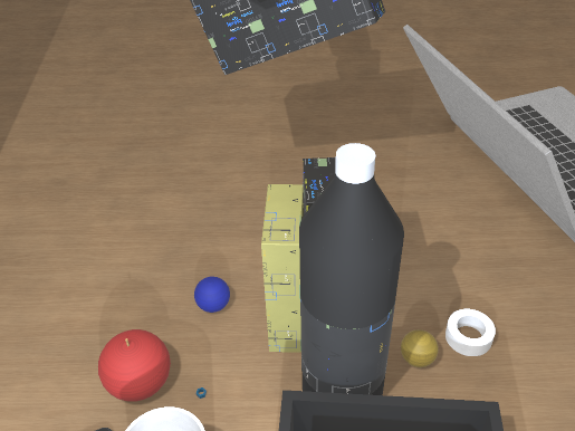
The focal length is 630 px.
Q: Is the spot at (x=539, y=201) farther from the camera than the spot at (x=453, y=337)?
A: yes
Q: Is the spot at (x=334, y=91) less than 620 millimetres out from the lens?
A: no
Q: What depth would a depth sensor at the camera report for the spot at (x=284, y=8) (millimetres)? Leave out the unit.
A: 599
Q: Estimate depth: the box at (x=283, y=266). Measure in millimetres. Leave out the unit.
A: 626
